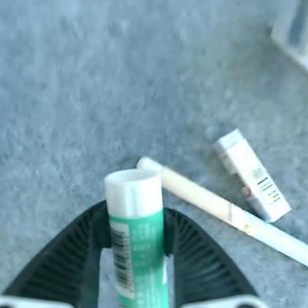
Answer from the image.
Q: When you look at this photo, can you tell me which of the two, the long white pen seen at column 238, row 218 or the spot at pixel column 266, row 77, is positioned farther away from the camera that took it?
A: The spot at pixel column 266, row 77
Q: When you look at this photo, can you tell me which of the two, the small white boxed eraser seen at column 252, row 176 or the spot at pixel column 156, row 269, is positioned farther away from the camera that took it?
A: The small white boxed eraser seen at column 252, row 176
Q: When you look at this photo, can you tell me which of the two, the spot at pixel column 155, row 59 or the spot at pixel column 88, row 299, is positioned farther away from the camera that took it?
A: The spot at pixel column 155, row 59
